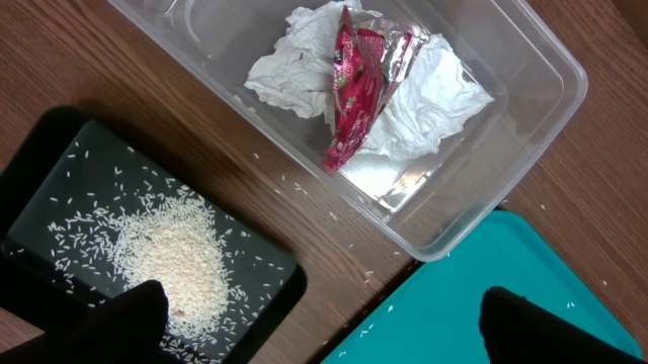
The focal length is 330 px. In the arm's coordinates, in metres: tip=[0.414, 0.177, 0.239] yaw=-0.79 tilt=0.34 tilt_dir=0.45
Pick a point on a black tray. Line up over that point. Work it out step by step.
Black tray: pixel (34, 180)
Where the gripper would land: (296, 183)
Gap right in the image: about -0.247 m
Gap up in the image: about 0.004 m
Image right, in the arm's axes = (cos(yaw), sin(yaw)) = (cos(-0.79), sin(-0.79)) = (0.704, -0.710)
Image up, in the arm's axes = (-sin(yaw), cos(yaw)) = (0.710, 0.704)
Move = gap right * image right + gap up * image up = -0.247 * (0.704, -0.710) + 0.004 * (0.710, 0.704) = (-0.171, 0.178) m
New position = tip + move = (0.414, 0.177) + (-0.171, 0.178) = (0.243, 0.355) m
Length of the move = sqrt((-0.171)^2 + 0.178^2) = 0.247 m
Already lined up (within 0.02 m)? 0.247 >= 0.02, so no
